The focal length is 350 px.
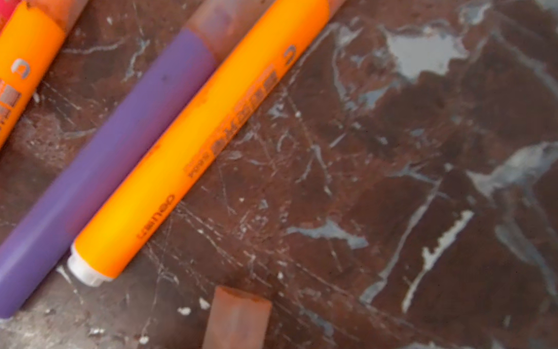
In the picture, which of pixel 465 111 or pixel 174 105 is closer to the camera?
pixel 174 105

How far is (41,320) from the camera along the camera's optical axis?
0.089m

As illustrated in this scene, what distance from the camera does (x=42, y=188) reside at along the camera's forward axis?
0.095 metres

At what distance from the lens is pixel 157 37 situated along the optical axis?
0.108 meters

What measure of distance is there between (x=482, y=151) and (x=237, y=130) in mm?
69

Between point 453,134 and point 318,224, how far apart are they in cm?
4.5

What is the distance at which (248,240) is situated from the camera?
0.336ft

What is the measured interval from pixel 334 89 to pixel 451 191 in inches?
1.66

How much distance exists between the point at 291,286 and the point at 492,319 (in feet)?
0.173

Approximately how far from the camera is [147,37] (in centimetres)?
10.8

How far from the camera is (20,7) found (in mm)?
89

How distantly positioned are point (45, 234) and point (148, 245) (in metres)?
0.029

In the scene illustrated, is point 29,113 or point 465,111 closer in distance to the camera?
point 29,113

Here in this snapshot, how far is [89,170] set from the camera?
8.5 centimetres

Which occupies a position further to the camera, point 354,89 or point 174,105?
point 354,89

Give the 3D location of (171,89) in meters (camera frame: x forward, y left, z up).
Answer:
(0.093, 0.030, 0.022)

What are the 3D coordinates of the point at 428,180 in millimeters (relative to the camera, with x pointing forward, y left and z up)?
(113, -40, -2)

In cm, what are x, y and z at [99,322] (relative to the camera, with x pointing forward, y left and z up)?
(9.2, 5.3, -4.1)

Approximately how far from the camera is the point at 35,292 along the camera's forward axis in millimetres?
89

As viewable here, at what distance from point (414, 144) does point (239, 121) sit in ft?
0.167

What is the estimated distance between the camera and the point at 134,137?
8.9 cm
